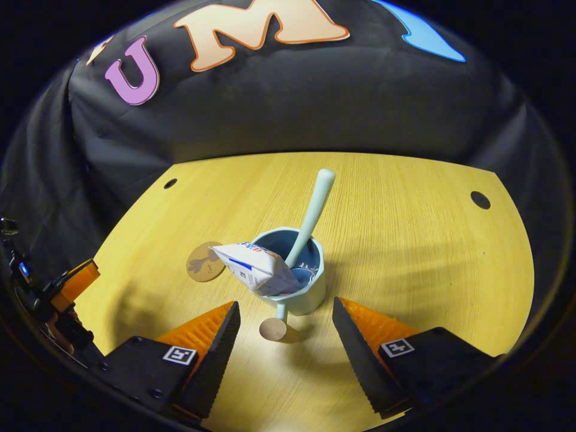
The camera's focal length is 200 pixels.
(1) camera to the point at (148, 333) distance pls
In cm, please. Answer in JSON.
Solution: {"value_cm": 21}
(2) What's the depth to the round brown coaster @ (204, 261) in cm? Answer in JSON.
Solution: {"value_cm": 30}
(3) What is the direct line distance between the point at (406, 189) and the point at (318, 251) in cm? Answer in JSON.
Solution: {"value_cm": 26}
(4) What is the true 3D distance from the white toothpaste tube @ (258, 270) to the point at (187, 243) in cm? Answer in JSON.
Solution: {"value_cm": 30}
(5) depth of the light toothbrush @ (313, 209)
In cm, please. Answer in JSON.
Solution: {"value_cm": 15}
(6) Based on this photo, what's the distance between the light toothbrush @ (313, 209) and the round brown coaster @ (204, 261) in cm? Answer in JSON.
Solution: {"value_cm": 24}
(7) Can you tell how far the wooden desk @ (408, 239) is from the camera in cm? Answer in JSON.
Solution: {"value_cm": 24}
